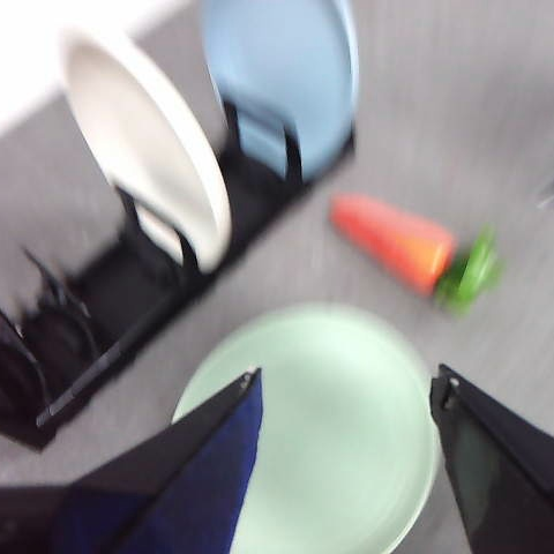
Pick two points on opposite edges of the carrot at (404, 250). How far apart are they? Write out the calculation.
Actual size: about 15.2 cm
Opposite edges: (340, 231), (495, 277)
Apparent size = sqrt((495 - 340)^2 + (277 - 231)^2) = 162 px
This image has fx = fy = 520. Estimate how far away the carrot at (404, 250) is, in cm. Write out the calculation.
Distance from the camera = focal length * actual size / apparent size = 520 * 15.2 / 162 = 48.8 cm
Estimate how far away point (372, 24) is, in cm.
66.5
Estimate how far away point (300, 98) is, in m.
0.51
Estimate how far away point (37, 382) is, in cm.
43.6
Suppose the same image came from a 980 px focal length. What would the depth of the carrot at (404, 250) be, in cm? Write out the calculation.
Distance from the camera = focal length * actual size / apparent size = 980 * 15.2 / 162 = 92.0 cm
